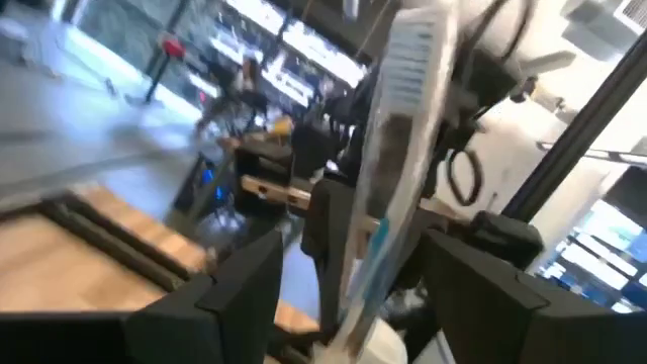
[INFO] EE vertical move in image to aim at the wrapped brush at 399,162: up
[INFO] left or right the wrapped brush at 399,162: right
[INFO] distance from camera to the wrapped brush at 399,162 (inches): 4.0
